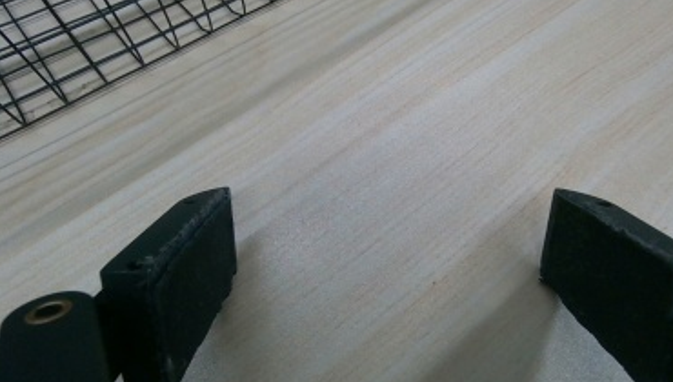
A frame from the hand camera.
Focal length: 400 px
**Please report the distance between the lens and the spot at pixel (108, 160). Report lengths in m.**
0.122 m

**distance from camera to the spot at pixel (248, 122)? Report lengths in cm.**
12.7 cm

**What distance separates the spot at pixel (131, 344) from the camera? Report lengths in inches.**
2.5 in

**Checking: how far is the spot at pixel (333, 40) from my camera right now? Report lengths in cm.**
14.3 cm

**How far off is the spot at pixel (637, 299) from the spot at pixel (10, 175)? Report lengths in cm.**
16.1 cm

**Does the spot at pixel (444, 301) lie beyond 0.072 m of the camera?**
yes

